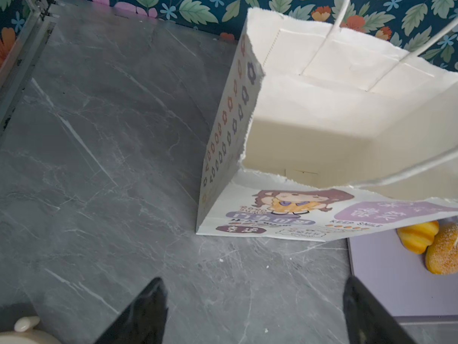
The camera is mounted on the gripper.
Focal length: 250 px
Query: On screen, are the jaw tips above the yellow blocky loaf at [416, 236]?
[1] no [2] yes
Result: [1] no
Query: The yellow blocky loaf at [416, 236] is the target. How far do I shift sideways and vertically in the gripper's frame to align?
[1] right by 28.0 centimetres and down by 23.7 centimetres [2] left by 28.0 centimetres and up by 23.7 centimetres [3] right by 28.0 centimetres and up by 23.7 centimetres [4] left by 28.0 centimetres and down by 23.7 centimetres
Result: [1] right by 28.0 centimetres and down by 23.7 centimetres
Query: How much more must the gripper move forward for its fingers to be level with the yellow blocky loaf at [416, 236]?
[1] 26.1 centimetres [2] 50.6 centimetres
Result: [1] 26.1 centimetres
